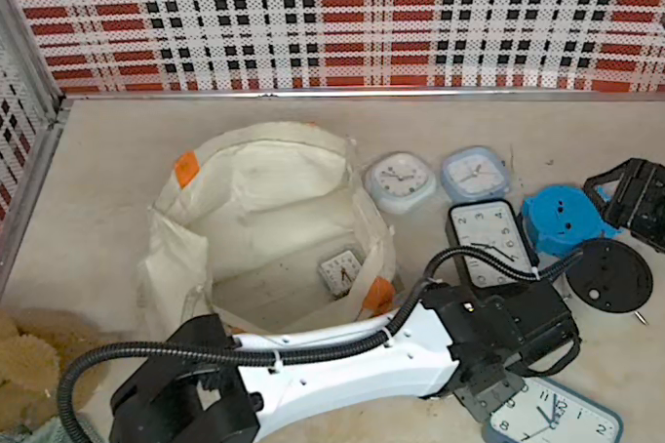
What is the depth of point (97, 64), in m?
1.228
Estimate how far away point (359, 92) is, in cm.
128.0
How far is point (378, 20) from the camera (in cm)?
117.7
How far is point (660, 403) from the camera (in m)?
0.898
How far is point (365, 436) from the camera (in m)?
0.866
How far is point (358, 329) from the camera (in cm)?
53.6
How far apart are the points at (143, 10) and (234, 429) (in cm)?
85.4
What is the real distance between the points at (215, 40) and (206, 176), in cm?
39.5
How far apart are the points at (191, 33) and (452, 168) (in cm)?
48.7
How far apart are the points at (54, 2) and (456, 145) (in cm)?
67.7
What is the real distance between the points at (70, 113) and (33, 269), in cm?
31.2
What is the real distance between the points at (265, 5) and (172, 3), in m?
0.147
